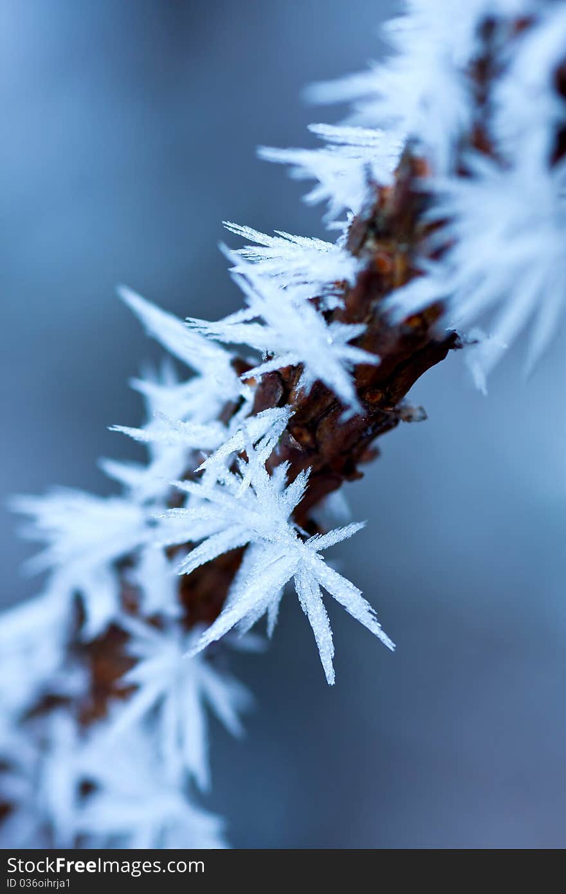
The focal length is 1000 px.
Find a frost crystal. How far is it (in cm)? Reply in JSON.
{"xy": [270, 555], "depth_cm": 5.7}
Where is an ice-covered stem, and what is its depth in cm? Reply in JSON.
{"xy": [320, 408], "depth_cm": 5.7}
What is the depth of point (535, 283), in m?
0.044
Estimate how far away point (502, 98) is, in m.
0.043
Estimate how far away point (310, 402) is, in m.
0.056
